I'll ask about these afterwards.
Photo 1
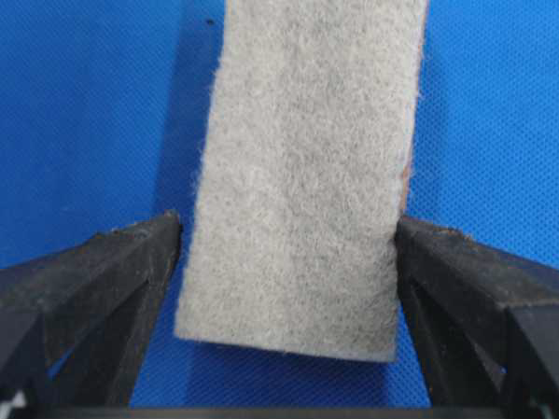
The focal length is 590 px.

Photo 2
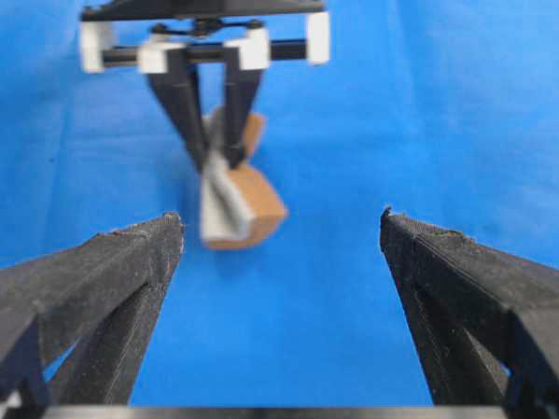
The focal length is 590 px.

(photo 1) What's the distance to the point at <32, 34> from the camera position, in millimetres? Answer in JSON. {"result_mm": 204}
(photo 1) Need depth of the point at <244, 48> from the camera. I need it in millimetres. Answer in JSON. {"result_mm": 149}
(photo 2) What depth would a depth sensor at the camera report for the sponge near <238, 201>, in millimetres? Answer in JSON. {"result_mm": 336}
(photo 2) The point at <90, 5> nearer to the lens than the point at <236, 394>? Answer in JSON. {"result": false}
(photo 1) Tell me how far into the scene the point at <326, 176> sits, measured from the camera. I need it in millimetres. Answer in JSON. {"result_mm": 141}
